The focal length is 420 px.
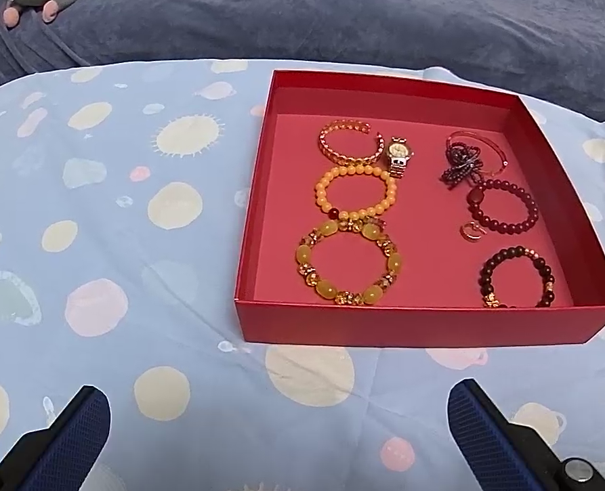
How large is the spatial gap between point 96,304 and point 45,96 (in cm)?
35.6

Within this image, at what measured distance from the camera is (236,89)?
16.86 inches

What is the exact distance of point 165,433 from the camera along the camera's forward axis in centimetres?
20.7

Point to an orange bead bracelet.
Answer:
(353, 194)

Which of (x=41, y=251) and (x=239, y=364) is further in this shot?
(x=41, y=251)

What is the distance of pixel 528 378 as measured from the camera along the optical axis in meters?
0.229

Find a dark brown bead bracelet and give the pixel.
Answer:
(517, 277)

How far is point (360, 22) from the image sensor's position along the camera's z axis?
77.6 centimetres

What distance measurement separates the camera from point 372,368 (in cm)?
23.6

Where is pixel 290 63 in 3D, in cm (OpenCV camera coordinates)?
(-1.1, -21.9, 46.7)

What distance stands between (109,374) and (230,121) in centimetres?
26.0

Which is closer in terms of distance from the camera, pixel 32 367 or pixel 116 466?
pixel 116 466

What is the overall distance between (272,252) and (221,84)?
0.247 metres

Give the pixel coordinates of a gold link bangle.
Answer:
[347,143]

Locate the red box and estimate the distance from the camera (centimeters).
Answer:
(423, 328), 22.2 centimeters

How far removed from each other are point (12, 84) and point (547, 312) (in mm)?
694

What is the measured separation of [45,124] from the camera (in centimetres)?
39.8

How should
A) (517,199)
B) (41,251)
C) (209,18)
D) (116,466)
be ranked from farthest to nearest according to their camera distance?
1. (209,18)
2. (517,199)
3. (41,251)
4. (116,466)

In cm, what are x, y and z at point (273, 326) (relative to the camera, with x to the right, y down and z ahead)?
(-1.6, 4.5, 22.5)

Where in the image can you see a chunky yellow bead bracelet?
(350, 266)

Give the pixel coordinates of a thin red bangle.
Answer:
(477, 138)

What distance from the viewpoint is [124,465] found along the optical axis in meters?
0.193

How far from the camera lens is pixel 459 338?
0.233 meters
